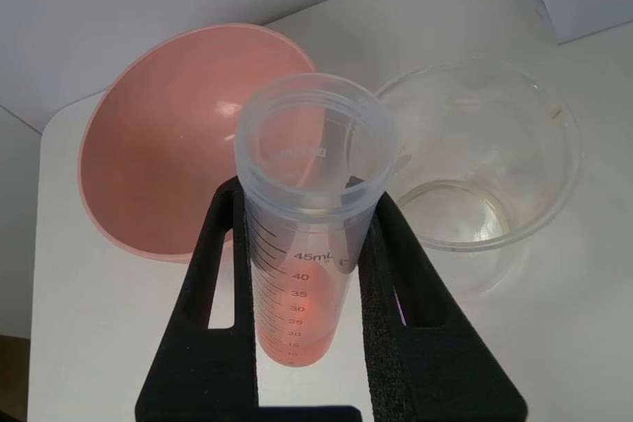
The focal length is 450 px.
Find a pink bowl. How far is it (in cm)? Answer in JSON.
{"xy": [158, 153], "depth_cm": 30.9}
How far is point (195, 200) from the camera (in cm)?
30.9
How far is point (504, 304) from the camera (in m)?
0.234
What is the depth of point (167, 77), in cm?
29.5
